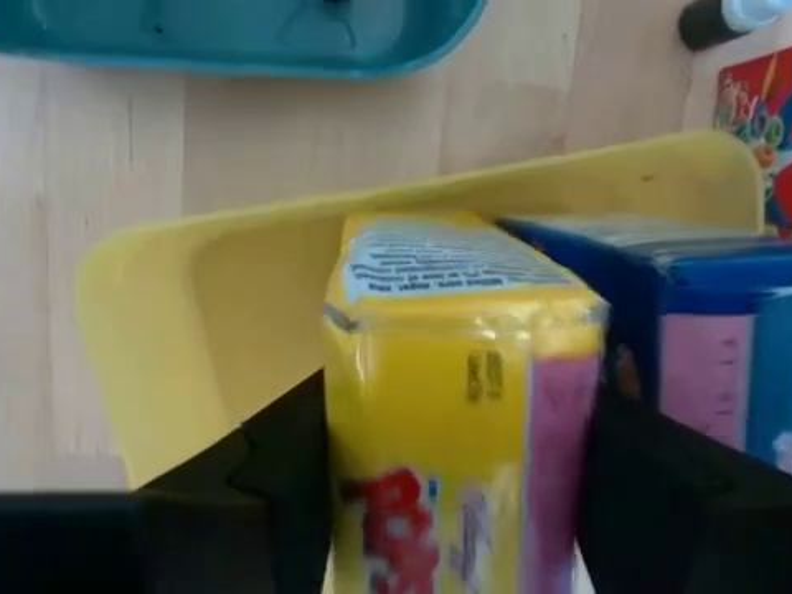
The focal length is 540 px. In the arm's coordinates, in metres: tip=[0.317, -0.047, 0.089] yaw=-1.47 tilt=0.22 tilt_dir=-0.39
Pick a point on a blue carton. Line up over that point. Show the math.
Blue carton: at (749, 363)
Where the gripper would land: (452, 386)
Offset right in the image ≈ 0.042 m
Offset up in the image ≈ 0.012 m
Image right, in the arm's axes = (cos(yaw), sin(yaw)) = (cos(-1.47), sin(-1.47)) = (0.101, -0.995)
Image up, in the arm's axes = (-sin(yaw), cos(yaw)) = (0.995, 0.101)
Move = offset right × image right + offset up × image up = 0.042 × (0.101, -0.995) + 0.012 × (0.995, 0.101) = (0.016, -0.041) m
Target = tip + move = (0.317, -0.047) + (0.016, -0.041) = (0.333, -0.088) m
Distance to move = √(0.016² + (-0.041)²) = 0.044 m
Lined up to begin with (within 0.02 m)? 0.044 ≥ 0.02, so no
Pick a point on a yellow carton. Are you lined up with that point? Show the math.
Yellow carton: at (452, 380)
Where the gripper would land: (452, 386)
Offset right in the image ≈ -0.008 m
Offset up in the image ≈ 0.014 m
Image right, in the arm's axes = (cos(yaw), sin(yaw)) = (cos(-1.47), sin(-1.47)) = (0.101, -0.995)
Image up, in the arm's axes = (-sin(yaw), cos(yaw)) = (0.995, 0.101)
Move = offset right × image right + offset up × image up = -0.008 × (0.101, -0.995) + 0.014 × (0.995, 0.101) = (0.013, 0.009) m
Target = tip + move = (0.317, -0.047) + (0.013, 0.009) = (0.330, -0.038) m
Distance to move = √(0.013² + 0.009²) = 0.016 m
Lined up (within 0.02 m)? 0.016 < 0.02, so yes
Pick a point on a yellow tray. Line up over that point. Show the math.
Yellow tray: at (207, 314)
Where the gripper would land: (452, 386)
Offset right in the image ≈ -0.075 m
Offset up in the image ≈ -0.004 m
Image right, in the arm's axes = (cos(yaw), sin(yaw)) = (cos(-1.47), sin(-1.47)) = (0.101, -0.995)
Image up, in the arm's axes = (-sin(yaw), cos(yaw)) = (0.995, 0.101)
Move = offset right × image right + offset up × image up = -0.075 × (0.101, -0.995) + (-0.004) × (0.995, 0.101) = (-0.012, 0.074) m
Target = tip + move = (0.317, -0.047) + (-0.012, 0.074) = (0.305, 0.027) m
Distance to move = √((-0.012)² + 0.074²) = 0.075 m
Lined up to begin with (within 0.02 m)? 0.075 ≥ 0.02, so no
